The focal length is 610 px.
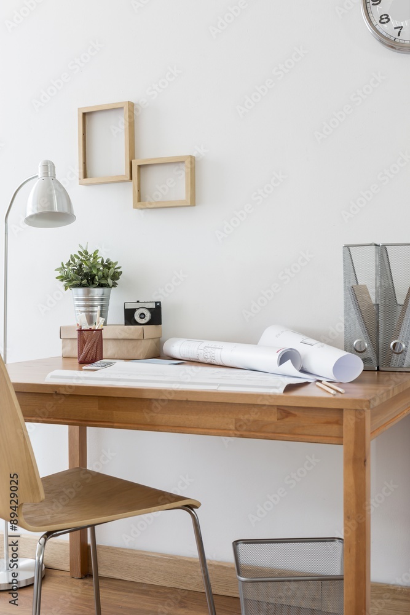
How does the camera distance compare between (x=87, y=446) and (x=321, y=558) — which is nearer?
(x=321, y=558)

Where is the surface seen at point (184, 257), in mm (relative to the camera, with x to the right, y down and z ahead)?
(-68, -160, 1990)

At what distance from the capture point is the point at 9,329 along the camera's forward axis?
226 centimetres

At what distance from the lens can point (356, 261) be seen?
1.61 m

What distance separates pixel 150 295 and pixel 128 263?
0.45 ft

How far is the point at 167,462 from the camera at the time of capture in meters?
2.02

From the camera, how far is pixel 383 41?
67.1 inches

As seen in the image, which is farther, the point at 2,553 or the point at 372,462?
the point at 2,553

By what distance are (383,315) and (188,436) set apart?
772 millimetres

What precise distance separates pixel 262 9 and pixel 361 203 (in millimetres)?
674

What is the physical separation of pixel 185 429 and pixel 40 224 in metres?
0.90

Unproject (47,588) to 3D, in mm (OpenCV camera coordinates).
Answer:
(-508, 908, 1983)

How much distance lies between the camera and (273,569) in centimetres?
177

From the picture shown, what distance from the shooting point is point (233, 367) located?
5.16 feet

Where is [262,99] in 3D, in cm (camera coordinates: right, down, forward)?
(18, -63, 187)

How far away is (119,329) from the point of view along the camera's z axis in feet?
5.91

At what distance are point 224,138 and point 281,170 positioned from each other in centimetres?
22

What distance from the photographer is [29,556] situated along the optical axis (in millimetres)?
2203

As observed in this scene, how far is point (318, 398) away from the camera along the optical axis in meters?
1.17

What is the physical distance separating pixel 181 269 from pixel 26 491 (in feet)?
3.32

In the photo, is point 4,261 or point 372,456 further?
point 4,261
